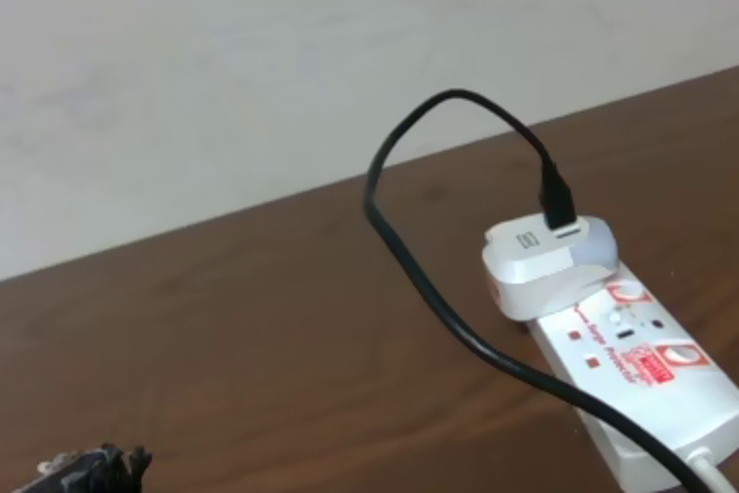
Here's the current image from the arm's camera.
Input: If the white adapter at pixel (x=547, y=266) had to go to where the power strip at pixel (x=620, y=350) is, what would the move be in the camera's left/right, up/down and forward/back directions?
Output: Right 1.2 in, down 1.5 in and back 0.9 in.
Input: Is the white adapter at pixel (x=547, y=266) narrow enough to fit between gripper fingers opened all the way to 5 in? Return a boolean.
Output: True
